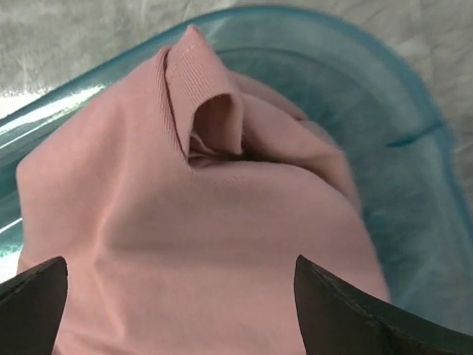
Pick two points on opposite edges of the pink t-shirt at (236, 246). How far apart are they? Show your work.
Actual size ≈ 16.7 cm
Edges: (24, 243), (373, 248)
Apparent size = sqrt((373 - 24)^2 + (248 - 243)^2) = 349 px
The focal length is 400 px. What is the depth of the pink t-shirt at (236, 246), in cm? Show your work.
Distance = focal length * actual size / apparent size = 400 * 16.7 / 349 = 19.1 cm
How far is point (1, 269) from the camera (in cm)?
27.0
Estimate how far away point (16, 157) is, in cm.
17.2
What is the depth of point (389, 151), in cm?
22.9
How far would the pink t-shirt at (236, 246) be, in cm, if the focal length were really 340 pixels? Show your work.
Distance = focal length * actual size / apparent size = 340 * 16.7 / 349 = 16.3 cm
